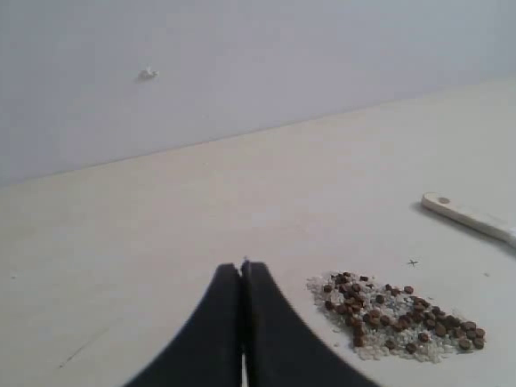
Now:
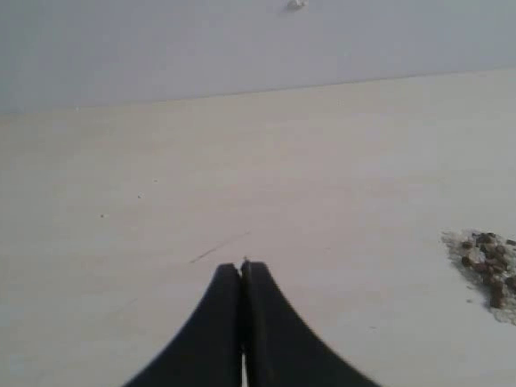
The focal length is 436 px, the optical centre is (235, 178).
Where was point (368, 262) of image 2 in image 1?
hidden
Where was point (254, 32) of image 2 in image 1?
[110, 103]
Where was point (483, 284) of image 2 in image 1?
[346, 325]
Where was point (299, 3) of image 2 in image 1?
[150, 73]
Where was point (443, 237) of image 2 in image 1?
[307, 283]
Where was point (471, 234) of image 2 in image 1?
[330, 276]
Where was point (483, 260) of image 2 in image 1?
[342, 301]
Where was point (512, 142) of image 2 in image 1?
[354, 182]
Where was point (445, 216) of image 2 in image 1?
[307, 263]
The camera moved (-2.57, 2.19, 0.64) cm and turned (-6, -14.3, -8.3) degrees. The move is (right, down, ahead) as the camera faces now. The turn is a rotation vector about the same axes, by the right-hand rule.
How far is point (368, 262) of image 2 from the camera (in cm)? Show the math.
In image 1: hidden, so can't triangulate
Depth by eye: about 36.9 cm
